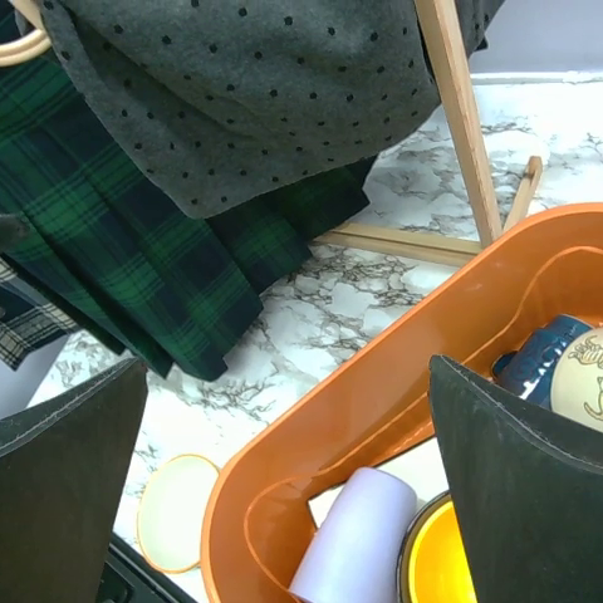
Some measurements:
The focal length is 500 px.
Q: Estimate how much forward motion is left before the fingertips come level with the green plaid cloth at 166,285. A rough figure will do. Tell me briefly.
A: 229 mm in the pointing direction.
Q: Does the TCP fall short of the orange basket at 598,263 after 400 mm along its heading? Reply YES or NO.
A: NO
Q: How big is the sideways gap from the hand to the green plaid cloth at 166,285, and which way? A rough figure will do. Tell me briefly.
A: About 121 mm to the left, I think.
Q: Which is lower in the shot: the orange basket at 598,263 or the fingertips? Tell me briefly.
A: The fingertips are lower in the shot.
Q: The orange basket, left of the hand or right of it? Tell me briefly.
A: Should be right.
